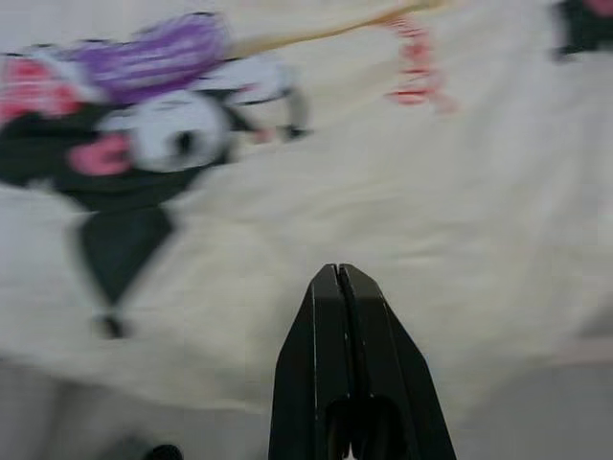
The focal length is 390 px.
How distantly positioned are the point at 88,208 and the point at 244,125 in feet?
0.488

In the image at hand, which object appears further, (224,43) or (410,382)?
(224,43)

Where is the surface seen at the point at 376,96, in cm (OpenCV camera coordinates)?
(6.6, -12.8, 37.9)

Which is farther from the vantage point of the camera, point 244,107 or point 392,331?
point 244,107

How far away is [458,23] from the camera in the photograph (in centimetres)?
41.8

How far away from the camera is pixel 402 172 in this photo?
345 mm

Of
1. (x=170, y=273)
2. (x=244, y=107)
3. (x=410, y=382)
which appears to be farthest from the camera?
(x=244, y=107)

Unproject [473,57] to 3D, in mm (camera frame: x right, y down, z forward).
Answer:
(166, -173, 395)

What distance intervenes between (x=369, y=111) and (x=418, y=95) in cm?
5.1

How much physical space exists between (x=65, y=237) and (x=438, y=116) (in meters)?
0.336

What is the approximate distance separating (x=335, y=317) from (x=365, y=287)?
0.014 metres

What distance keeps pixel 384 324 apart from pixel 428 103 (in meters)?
0.340

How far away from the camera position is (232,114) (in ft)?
1.182

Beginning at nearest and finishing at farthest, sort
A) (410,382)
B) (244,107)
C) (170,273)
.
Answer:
(410,382)
(170,273)
(244,107)

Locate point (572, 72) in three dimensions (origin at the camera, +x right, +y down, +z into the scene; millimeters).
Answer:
(260, -155, 388)

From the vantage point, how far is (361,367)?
7.2 centimetres

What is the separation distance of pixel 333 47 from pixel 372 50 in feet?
0.130

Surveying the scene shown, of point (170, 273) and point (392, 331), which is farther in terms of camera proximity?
point (170, 273)

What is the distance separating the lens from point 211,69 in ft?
1.235

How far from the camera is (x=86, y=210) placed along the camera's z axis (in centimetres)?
30.7

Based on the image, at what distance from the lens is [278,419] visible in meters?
0.066

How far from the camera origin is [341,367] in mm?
70

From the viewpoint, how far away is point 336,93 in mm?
382
